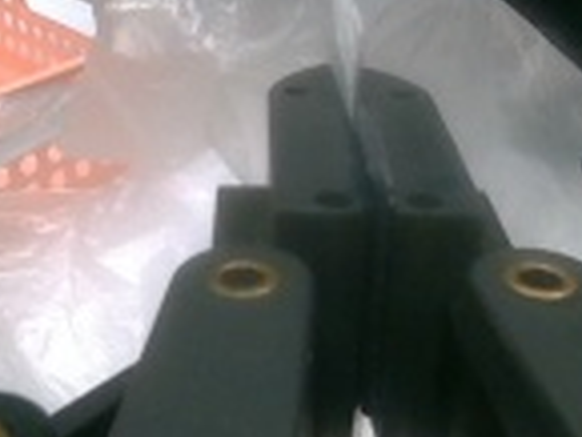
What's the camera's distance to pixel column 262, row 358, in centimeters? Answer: 6.4 cm
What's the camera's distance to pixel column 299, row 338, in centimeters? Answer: 6.6 cm
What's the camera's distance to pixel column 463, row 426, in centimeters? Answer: 7.9 cm
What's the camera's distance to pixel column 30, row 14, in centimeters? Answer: 50.9 cm
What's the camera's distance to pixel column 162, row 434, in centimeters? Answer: 5.6 cm
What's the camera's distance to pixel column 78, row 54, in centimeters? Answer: 49.3 cm
